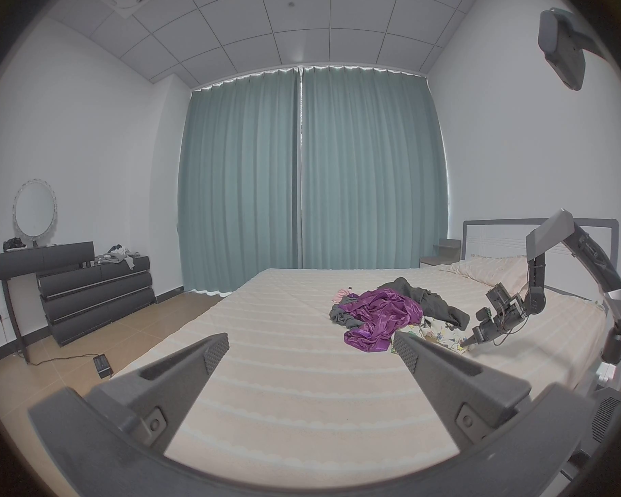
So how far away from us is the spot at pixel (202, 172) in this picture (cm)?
approximately 184 cm
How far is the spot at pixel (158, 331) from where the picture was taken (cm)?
approximately 109 cm
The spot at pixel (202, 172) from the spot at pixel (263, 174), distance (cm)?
approximately 81 cm
